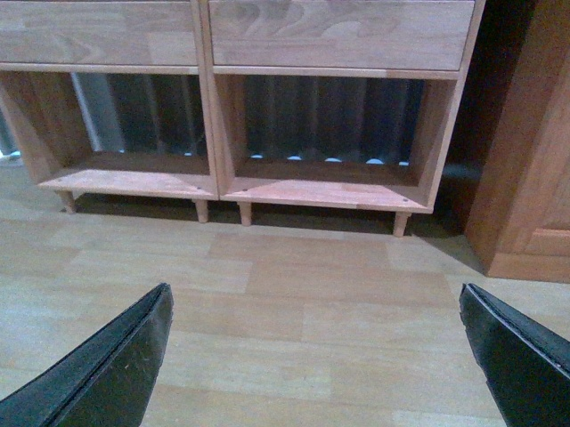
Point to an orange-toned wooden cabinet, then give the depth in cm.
530,151, 74.1 centimeters
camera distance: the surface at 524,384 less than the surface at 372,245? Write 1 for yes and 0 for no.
1
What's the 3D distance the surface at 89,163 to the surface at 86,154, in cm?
About 7.2 centimeters
